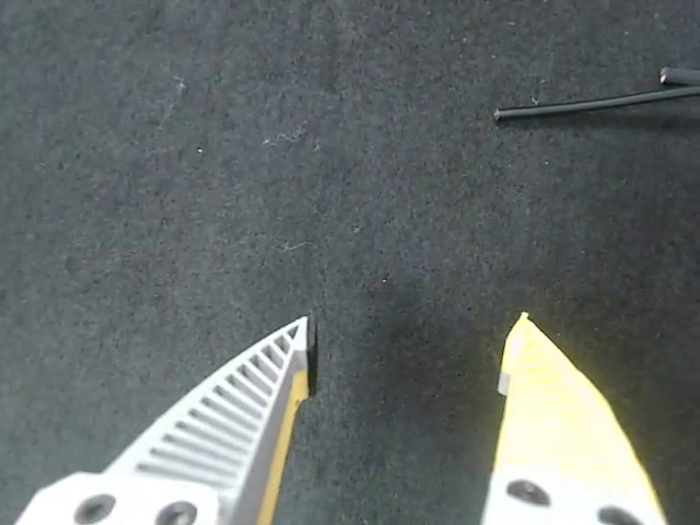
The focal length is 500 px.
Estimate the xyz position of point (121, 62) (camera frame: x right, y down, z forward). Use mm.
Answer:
(-75, -68, 174)

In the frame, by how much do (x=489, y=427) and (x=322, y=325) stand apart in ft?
0.196

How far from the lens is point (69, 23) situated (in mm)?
177

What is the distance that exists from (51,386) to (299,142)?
11.4 cm

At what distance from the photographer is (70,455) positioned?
0.527 ft

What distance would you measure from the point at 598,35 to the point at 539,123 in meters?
0.035

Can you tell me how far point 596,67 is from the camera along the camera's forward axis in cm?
16.1

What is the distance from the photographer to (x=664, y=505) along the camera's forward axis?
0.146 meters

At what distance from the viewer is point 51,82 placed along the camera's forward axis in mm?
175

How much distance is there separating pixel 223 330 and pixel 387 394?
5.6 centimetres

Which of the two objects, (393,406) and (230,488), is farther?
(393,406)

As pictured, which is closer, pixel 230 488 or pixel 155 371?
pixel 230 488

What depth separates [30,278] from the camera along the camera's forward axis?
0.168 m

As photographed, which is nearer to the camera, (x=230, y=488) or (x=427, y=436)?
(x=230, y=488)

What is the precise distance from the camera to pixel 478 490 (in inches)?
5.94

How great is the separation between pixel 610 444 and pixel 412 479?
81mm

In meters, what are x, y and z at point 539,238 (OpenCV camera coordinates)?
(0.063, -0.006, 0.157)

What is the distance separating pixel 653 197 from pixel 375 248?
88 mm

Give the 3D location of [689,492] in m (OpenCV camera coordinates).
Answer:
(0.104, 0.070, 0.146)

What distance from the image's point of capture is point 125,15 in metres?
0.175

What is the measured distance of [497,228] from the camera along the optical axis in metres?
0.158
